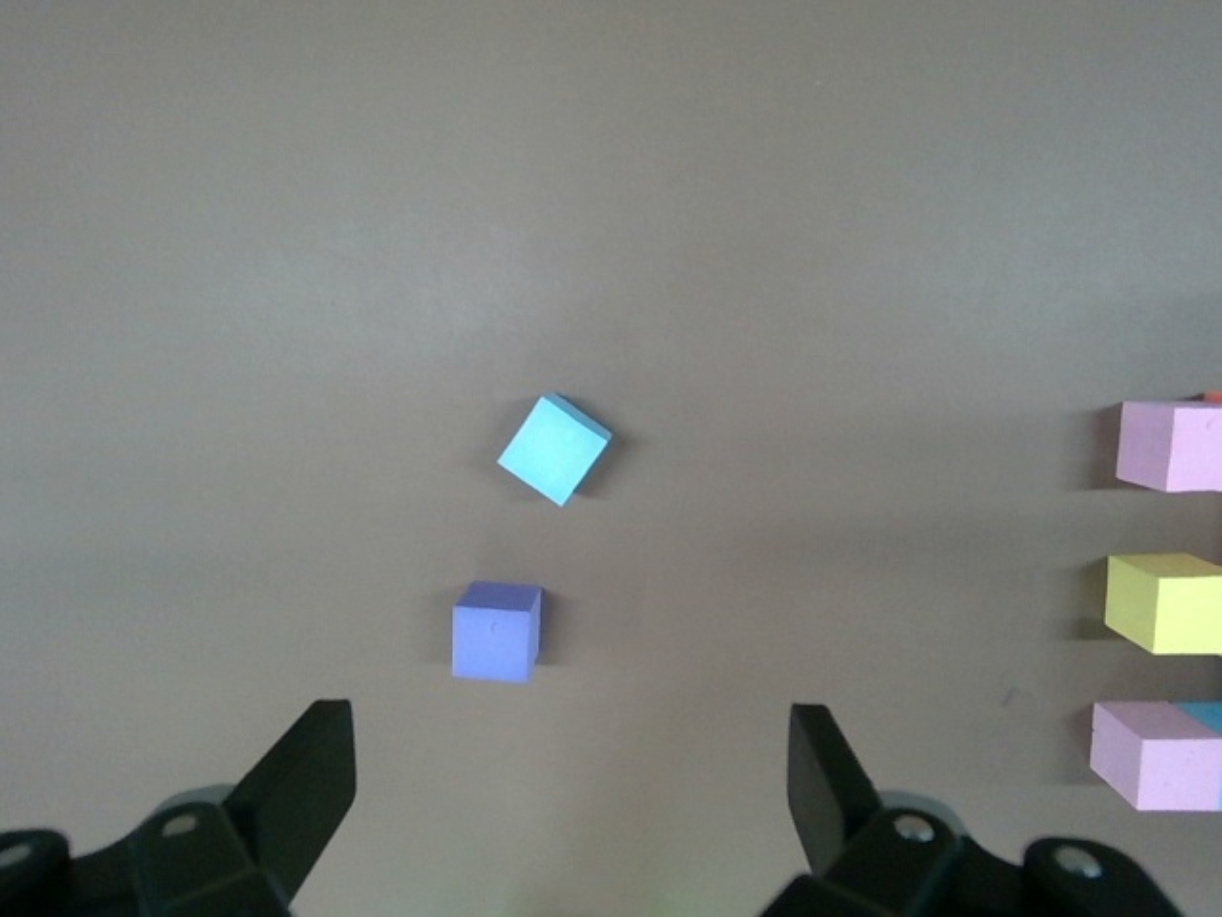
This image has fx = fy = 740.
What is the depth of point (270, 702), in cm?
66.1
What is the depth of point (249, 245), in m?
0.595
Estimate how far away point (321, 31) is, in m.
0.565
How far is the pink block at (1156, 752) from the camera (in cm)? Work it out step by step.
Physical size: about 8.2 cm
Edges: (1156, 703), (1156, 809)
Size in pixels = 809 - 703 = 106 px
Distance = focal length * physical size / size in pixels = 740 * 8.2 / 106 = 57.2 cm
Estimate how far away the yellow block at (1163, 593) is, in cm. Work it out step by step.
Physical size: about 8.0 cm
Edges: (1163, 554), (1163, 654)
Size in pixels = 654 - 554 = 100 px
Distance = focal length * physical size / size in pixels = 740 * 8.0 / 100 = 59.2 cm
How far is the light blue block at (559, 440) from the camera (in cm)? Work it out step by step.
Physical size: about 6.5 cm
Edges: (530, 483), (580, 411)
Size in pixels = sqrt((580 - 530)^2 + (483 - 411)^2) = 88 px
Distance = focal length * physical size / size in pixels = 740 * 6.5 / 88 = 54.7 cm
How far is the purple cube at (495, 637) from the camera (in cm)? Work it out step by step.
Physical size: about 7.8 cm
Edges: (493, 678), (498, 583)
Size in pixels = sqrt((498 - 493)^2 + (678 - 583)^2) = 95 px
Distance = focal length * physical size / size in pixels = 740 * 7.8 / 95 = 60.8 cm
